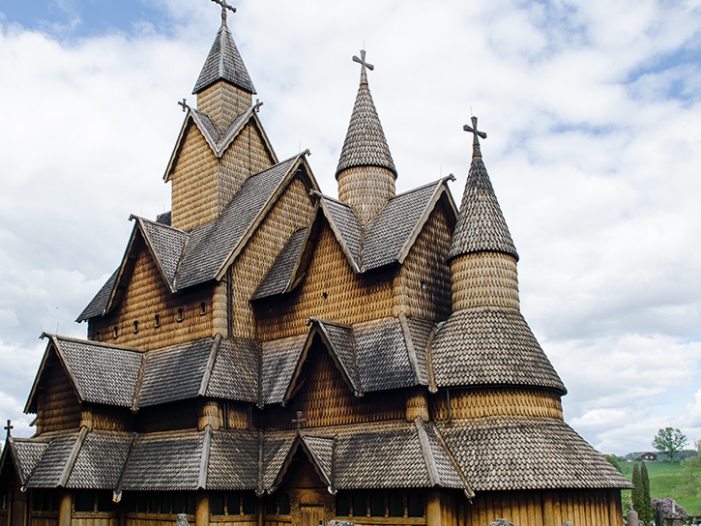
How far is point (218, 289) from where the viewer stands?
26418mm

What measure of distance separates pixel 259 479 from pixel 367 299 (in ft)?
20.2

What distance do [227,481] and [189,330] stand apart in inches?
231

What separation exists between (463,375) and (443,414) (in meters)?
1.27

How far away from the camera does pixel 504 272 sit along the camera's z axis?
23.7m

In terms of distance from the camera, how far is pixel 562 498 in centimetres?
2046

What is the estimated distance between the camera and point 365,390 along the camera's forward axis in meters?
22.7

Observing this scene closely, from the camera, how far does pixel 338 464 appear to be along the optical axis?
22220 mm

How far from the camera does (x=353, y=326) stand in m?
24.7

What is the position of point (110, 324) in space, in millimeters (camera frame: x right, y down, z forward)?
(-8964, 2295, 30642)

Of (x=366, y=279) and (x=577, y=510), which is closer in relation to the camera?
(x=577, y=510)

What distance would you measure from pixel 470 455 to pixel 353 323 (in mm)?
5774

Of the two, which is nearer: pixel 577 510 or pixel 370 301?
pixel 577 510

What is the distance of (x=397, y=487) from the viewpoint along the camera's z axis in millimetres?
20296

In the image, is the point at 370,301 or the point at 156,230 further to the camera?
the point at 156,230

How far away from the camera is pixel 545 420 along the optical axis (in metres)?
22.0

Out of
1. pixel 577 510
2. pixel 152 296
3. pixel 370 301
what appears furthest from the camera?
pixel 152 296

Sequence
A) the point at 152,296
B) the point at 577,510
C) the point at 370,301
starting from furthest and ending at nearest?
the point at 152,296 > the point at 370,301 > the point at 577,510

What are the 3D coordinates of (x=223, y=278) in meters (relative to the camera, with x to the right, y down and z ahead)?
(-4.09, 0.52, 26.54)

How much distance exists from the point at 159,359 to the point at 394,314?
8813 mm

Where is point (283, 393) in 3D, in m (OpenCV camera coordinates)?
(-2.00, 3.89, 24.67)

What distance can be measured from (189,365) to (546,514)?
38.7 feet

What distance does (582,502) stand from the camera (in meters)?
20.8
